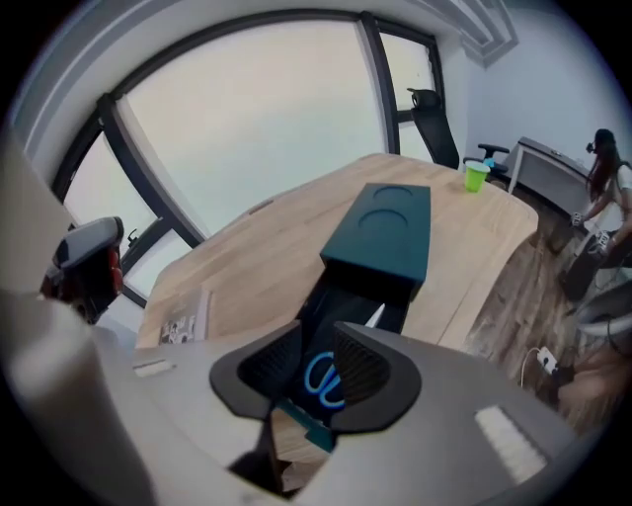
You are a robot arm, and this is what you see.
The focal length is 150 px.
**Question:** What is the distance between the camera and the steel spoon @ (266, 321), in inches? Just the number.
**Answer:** Not visible

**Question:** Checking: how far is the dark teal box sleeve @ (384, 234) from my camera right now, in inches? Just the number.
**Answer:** 8.8

